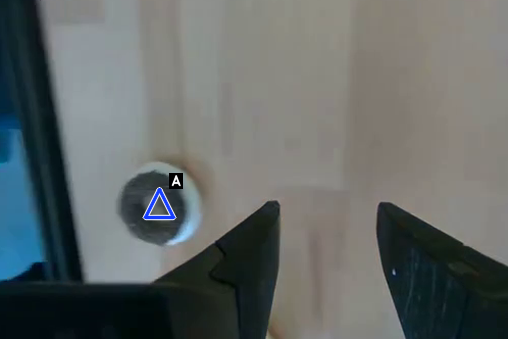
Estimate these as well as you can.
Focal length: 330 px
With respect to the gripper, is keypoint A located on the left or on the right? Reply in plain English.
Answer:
With the gripper as reference, keypoint A sits to the left.
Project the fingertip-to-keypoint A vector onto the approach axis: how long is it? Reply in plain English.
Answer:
In the gripper's forward direction, the gap from the tips to keypoint A measures 0.075 m.
